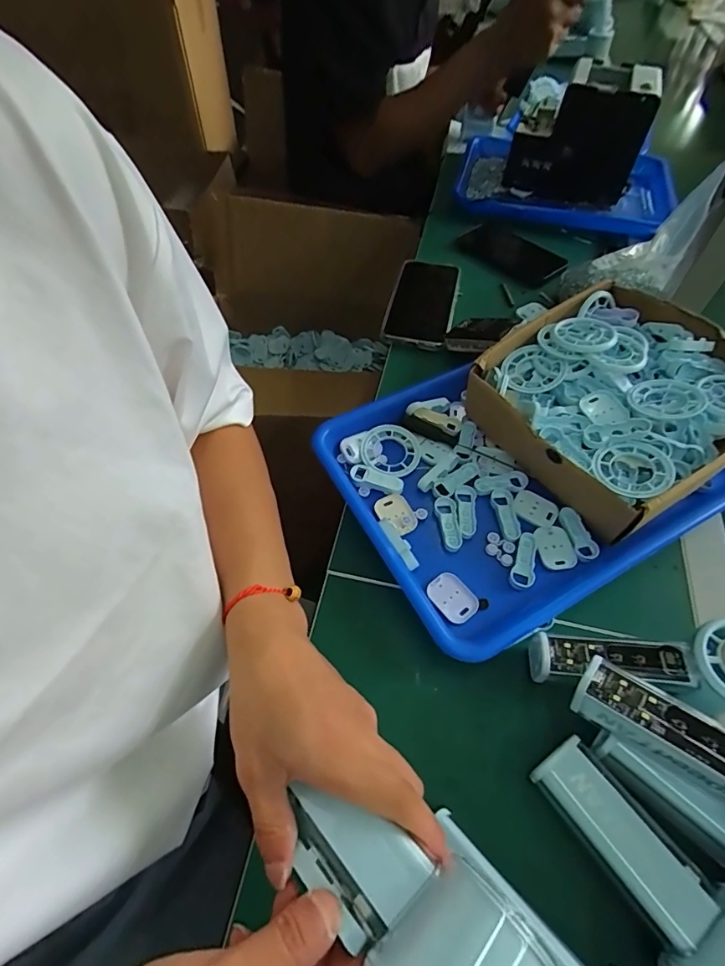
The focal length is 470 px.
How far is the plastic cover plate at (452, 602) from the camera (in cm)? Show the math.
Opposite edges: (434, 578), (470, 618)
Real span ≈ 4.4 cm
Span in the image = √((470 - 434)² + (618 - 578)²) = 54 px
Distance = focal length · real span / span in the image = 470 · 4.4 / 54 = 38.3 cm
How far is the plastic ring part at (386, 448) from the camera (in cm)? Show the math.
Opposite edges: (360, 453), (421, 453)
Real span ≈ 5.9 cm
Span in the image = 421 - 360 = 61 px
Distance = focal length · real span / span in the image = 470 · 5.9 / 61 = 45.5 cm
